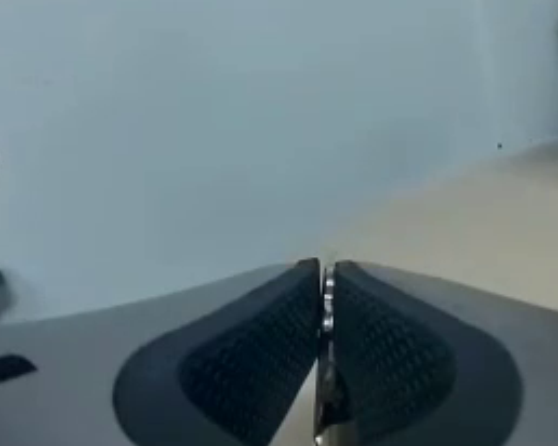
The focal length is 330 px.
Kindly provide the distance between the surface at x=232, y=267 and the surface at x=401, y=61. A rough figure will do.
801 mm
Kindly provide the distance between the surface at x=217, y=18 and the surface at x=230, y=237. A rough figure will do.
598 mm
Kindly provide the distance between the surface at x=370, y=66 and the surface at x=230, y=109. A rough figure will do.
435 mm
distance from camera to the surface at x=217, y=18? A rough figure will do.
722 mm
